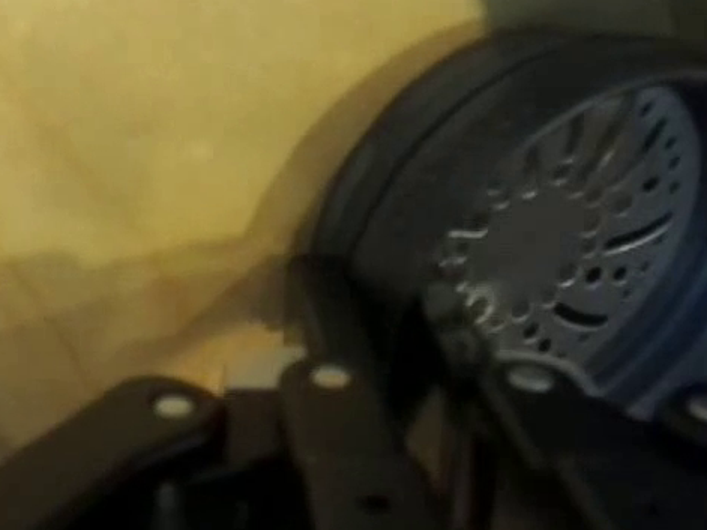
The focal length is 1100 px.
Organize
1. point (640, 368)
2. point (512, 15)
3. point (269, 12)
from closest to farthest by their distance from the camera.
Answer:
1. point (269, 12)
2. point (512, 15)
3. point (640, 368)

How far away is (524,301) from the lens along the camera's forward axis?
0.207 metres

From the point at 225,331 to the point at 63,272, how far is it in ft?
0.124

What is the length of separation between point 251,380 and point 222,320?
0.013 meters

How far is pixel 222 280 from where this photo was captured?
0.579ft

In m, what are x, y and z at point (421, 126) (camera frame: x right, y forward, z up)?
(0.010, 0.173, 0.021)

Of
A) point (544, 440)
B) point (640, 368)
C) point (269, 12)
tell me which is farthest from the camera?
point (640, 368)

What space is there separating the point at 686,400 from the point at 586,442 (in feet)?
0.065

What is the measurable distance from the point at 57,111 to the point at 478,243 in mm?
79

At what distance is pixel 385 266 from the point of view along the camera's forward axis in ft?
0.563

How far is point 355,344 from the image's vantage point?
0.451 feet

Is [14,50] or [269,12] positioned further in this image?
[269,12]

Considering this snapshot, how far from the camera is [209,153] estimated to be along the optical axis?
6.27 inches

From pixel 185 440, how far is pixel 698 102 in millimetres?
118

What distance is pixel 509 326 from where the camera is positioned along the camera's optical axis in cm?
20.6

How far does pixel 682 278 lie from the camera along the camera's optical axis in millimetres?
222

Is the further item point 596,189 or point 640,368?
point 640,368

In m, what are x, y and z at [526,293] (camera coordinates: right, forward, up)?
(0.030, 0.205, -0.005)

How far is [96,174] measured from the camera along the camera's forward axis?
0.485 feet

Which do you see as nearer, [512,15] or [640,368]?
[512,15]

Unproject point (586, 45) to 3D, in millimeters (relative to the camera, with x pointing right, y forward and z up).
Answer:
(35, 178, 34)

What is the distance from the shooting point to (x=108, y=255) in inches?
6.21

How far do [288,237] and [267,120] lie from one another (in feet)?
0.081
